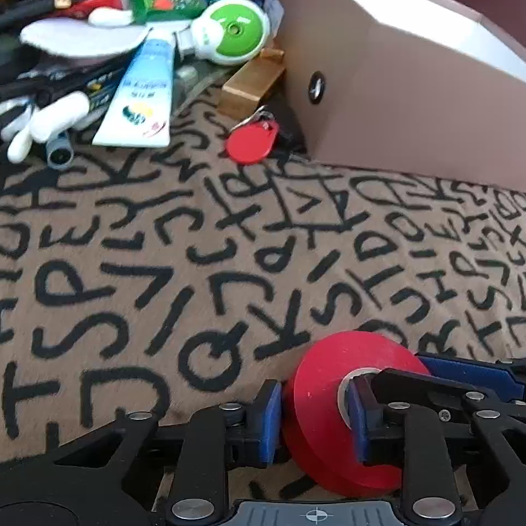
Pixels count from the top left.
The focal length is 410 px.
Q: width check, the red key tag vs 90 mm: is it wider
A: No.
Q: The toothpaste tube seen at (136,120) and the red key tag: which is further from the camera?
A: red key tag
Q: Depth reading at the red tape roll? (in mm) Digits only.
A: 139
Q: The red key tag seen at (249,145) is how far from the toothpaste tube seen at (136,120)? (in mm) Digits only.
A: 79
